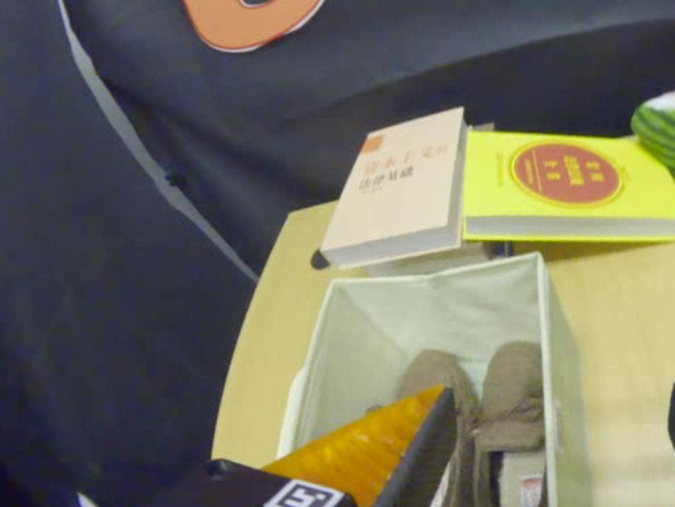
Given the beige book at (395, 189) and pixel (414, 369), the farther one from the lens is the beige book at (395, 189).
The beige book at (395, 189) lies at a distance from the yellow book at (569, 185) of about 21.0 cm.
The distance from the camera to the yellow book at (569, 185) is 41.9 cm.
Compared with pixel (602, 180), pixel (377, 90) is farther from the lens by 25.2 cm.
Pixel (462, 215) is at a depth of 42.6 cm.
